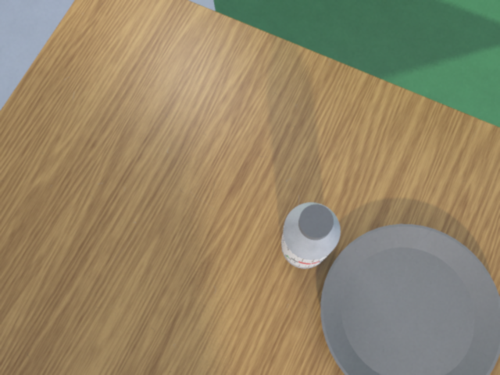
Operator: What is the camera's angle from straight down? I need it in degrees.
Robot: 16°
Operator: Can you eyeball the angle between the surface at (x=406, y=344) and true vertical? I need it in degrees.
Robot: 90°
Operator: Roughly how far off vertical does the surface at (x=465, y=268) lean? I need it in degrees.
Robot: 58°
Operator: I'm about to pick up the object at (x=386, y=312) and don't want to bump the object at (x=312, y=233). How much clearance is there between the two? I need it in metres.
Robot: 0.010 m
